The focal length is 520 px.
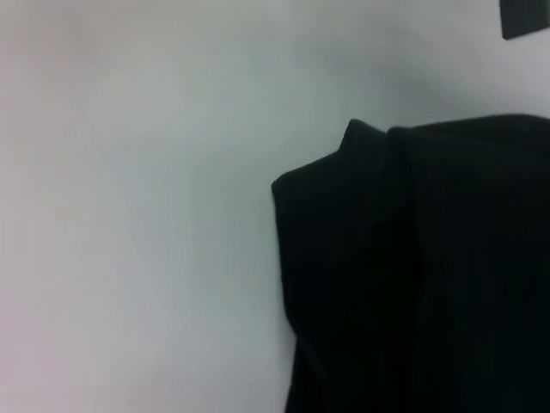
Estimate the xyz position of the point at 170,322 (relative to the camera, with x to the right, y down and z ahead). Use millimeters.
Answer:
(-50, 52, 241)

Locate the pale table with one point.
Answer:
(129, 215)

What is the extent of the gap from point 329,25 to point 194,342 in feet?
0.659

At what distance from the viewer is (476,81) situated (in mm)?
335

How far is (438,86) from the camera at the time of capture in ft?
1.066

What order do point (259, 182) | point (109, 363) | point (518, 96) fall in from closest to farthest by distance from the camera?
point (109, 363) → point (259, 182) → point (518, 96)

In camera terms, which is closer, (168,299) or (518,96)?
(168,299)

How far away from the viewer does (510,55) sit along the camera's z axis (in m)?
0.349

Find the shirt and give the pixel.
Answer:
(412, 259)

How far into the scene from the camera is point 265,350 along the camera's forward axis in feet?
0.815

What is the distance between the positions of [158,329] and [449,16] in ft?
0.877

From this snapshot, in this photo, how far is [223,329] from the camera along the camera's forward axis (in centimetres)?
24.6

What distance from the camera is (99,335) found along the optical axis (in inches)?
9.17

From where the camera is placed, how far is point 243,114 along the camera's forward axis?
282 millimetres

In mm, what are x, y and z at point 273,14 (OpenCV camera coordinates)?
(-4, -114, 308)

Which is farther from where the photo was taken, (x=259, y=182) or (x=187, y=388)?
(x=259, y=182)

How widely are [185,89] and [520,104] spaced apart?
214 millimetres

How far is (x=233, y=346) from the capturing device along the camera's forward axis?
0.245m
